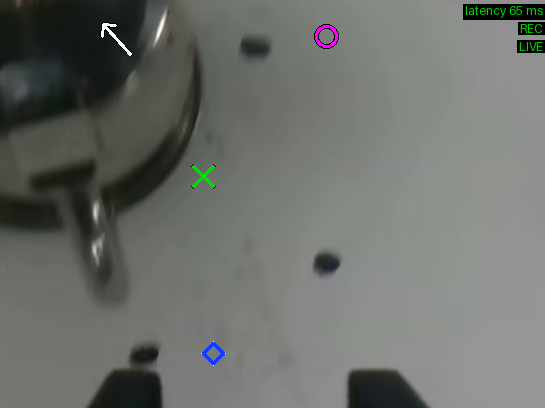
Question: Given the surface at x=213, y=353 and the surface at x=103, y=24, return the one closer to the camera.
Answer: surface at x=103, y=24

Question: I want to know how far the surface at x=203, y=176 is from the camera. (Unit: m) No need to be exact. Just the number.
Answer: 0.32

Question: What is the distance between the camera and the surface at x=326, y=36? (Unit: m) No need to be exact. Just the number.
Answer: 0.34

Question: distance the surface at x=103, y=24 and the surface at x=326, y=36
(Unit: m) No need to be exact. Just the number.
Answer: 0.12

